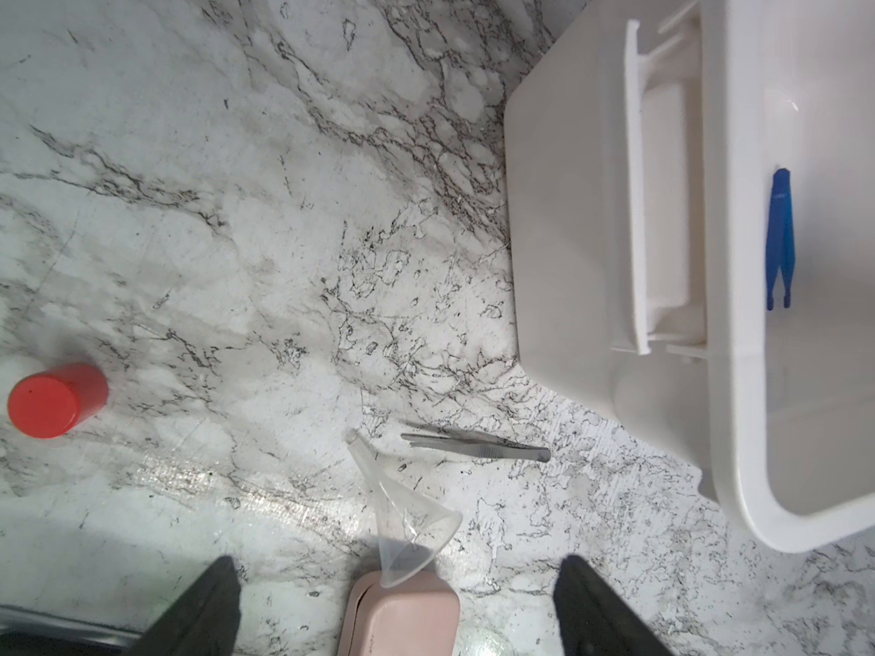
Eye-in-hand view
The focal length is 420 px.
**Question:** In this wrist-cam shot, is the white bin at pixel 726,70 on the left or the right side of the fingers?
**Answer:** right

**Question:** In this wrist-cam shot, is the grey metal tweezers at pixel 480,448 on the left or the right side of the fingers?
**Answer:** right

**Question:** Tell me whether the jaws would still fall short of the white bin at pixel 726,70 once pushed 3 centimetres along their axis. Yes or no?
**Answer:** yes

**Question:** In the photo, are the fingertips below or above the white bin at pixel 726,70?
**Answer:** below

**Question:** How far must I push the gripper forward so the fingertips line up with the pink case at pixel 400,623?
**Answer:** 9.6 centimetres

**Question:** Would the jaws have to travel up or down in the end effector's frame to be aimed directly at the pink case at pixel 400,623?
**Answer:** down

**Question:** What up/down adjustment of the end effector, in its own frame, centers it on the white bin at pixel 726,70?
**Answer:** 9.9 centimetres up

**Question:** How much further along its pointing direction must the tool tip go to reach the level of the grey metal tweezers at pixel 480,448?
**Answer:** 16.8 centimetres

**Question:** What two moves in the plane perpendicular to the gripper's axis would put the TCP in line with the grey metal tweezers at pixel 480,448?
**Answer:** 6.2 centimetres right, 10.4 centimetres down

